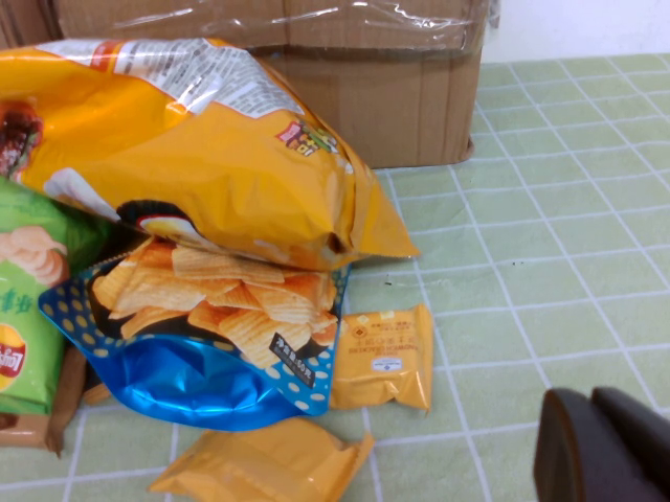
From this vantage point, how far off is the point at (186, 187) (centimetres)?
The point at (186, 187) sits about 26.5cm away.
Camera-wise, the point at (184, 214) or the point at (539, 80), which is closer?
Closer: the point at (184, 214)
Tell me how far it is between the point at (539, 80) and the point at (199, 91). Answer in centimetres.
~39.4cm
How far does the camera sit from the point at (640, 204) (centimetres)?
The point at (640, 204) sits about 44.2cm away.
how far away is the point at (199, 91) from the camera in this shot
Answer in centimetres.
About 29.8cm.
